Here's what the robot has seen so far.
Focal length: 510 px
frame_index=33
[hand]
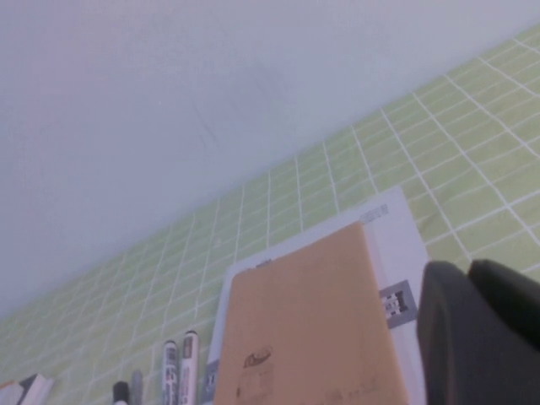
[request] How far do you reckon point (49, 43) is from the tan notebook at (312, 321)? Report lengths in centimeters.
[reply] Roughly 57.5 centimeters in a straight line.
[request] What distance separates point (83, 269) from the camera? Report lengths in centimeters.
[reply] Estimated at 92.7 centimeters.
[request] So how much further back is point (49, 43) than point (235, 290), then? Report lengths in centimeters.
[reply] 22.9 centimeters farther.
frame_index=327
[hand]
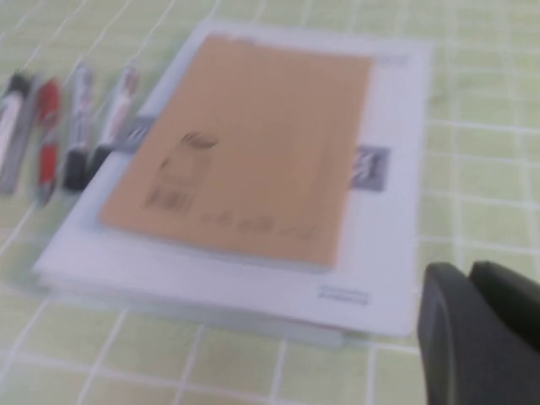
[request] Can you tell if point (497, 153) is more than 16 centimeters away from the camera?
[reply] yep
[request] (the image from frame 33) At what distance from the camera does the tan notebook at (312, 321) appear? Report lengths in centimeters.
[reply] Looks like 40.1 centimeters.
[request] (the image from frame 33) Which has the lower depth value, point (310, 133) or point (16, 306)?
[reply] That would be point (310, 133).
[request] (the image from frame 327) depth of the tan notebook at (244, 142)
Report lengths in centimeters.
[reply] 35.0 centimeters, roughly.
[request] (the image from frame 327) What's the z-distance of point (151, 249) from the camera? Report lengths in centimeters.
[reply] About 29.8 centimeters from the camera.
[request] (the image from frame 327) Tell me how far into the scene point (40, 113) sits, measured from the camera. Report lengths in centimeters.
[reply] Looks like 42.5 centimeters.
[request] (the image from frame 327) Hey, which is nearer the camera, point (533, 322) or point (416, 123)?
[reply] It looks like point (533, 322) is nearer.
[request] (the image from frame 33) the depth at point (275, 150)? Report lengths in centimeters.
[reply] 81.0 centimeters from the camera.
